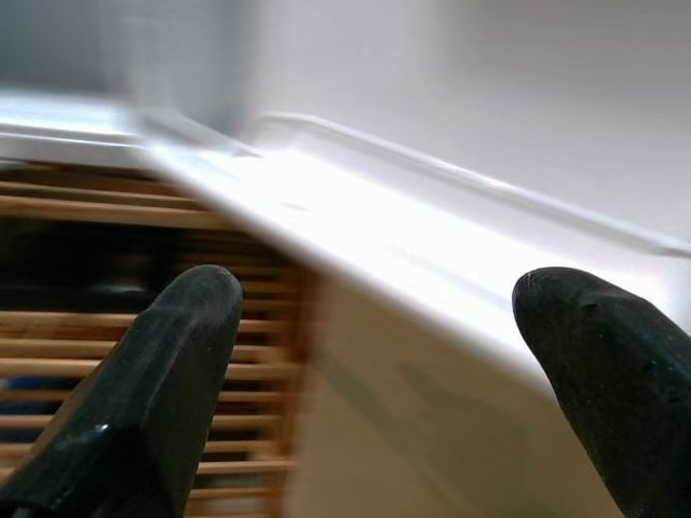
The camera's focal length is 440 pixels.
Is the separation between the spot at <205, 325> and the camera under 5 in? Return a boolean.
True
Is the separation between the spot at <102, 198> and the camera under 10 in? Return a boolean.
False
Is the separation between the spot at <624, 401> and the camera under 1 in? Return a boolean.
False
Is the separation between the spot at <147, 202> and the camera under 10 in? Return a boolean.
False
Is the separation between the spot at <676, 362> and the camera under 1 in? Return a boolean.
False
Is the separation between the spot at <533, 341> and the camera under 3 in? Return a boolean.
False
